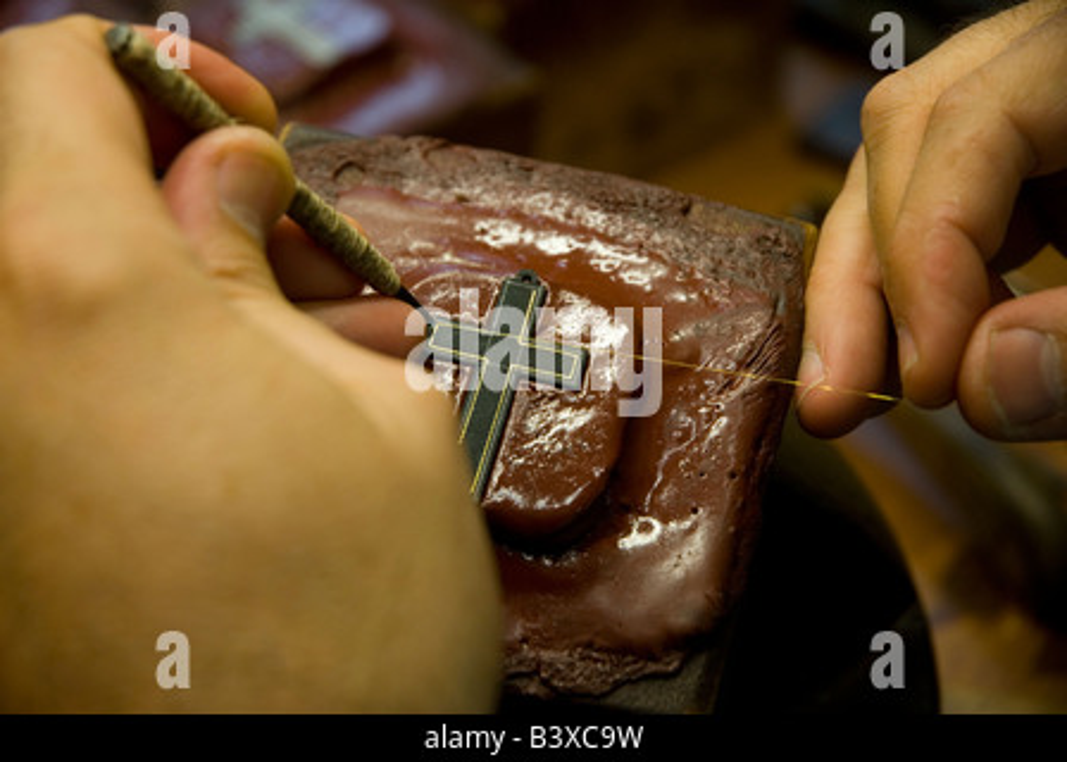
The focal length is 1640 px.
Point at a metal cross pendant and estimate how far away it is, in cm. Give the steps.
Pixel: (503, 365)
Opposite edges: (475, 498), (532, 272)
Size in the image = √((532 − 475)² + (498 − 272)²) = 233 px
Physical size ≈ 4.4 cm
Depth = focal length × physical size / size in the image = 1640 × 4.4 / 233 = 31.0 cm
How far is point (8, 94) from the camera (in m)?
0.26
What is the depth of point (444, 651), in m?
0.25
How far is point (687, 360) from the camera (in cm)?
30.9
